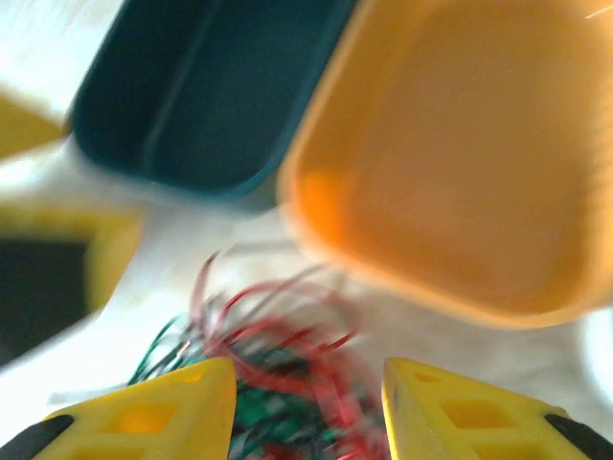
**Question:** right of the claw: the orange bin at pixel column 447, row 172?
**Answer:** Yes.

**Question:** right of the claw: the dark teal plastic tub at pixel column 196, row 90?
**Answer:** No.

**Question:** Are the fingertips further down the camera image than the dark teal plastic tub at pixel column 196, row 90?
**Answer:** Yes.

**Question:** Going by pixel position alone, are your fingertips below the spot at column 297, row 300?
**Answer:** Yes.

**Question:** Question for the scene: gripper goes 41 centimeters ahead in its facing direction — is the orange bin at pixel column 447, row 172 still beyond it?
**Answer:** No.

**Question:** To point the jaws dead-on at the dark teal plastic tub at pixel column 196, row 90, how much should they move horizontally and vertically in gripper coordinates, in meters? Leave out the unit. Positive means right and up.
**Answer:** (-0.091, 0.044)

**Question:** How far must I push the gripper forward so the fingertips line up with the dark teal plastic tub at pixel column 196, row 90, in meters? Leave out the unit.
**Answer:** 0.266

